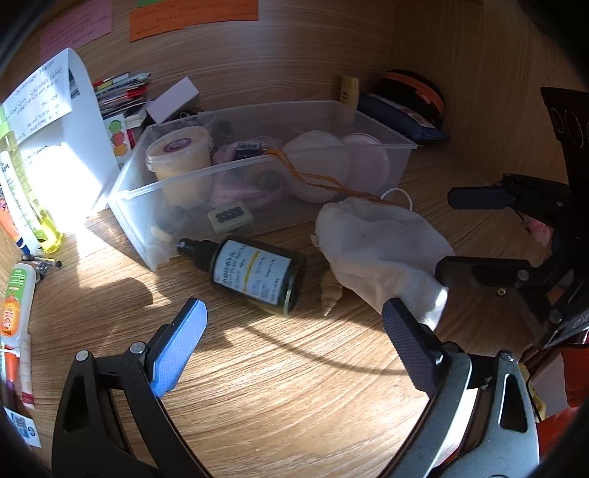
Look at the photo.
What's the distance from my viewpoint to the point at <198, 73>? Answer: Roughly 26.4 centimetres from the viewpoint.
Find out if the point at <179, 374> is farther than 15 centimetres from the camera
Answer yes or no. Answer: No
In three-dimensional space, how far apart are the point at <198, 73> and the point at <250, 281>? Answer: I'd say 34.4 centimetres.
